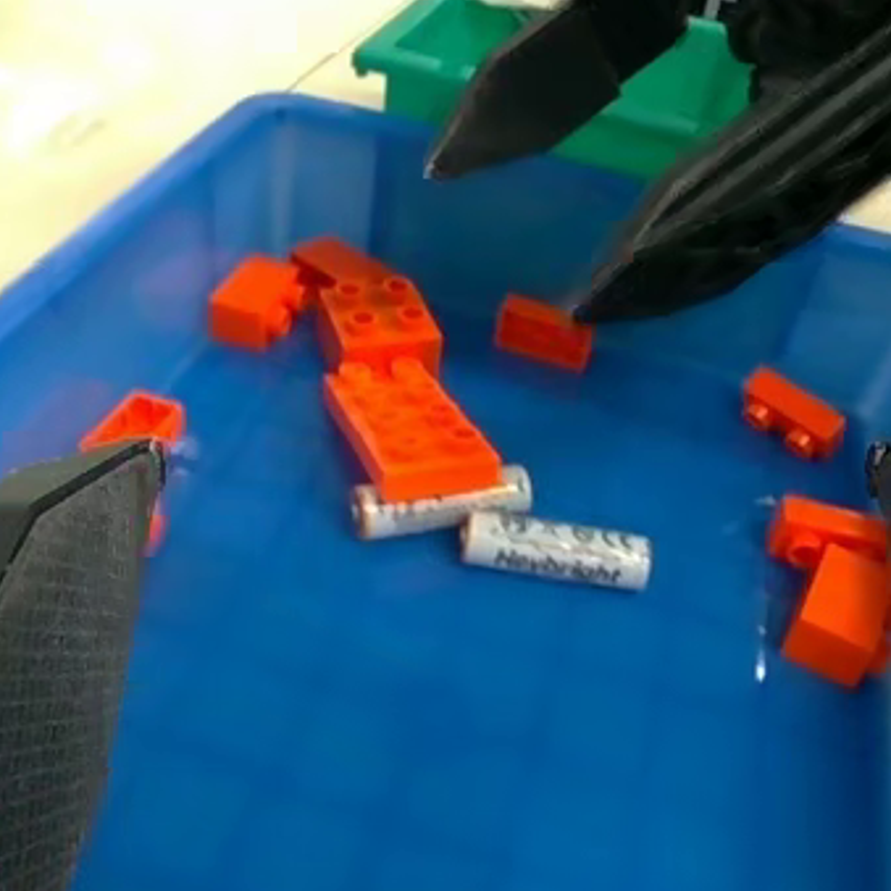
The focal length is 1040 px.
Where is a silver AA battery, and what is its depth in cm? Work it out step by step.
Pixel: (503, 540)
Endpoints: (462, 534), (651, 566)
Size in pixels = √((651 - 462)² + (566 - 534)²) = 192 px
Real size ≈ 4.7 cm
Distance = focal length × real size / size in pixels = 1040 × 4.7 / 192 = 25.5 cm
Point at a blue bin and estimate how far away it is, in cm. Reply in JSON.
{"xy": [419, 784], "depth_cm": 21.1}
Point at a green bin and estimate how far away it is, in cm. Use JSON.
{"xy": [442, 22], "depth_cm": 40.4}
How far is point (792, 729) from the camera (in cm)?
23.1
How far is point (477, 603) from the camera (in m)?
0.251
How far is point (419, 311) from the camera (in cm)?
31.3
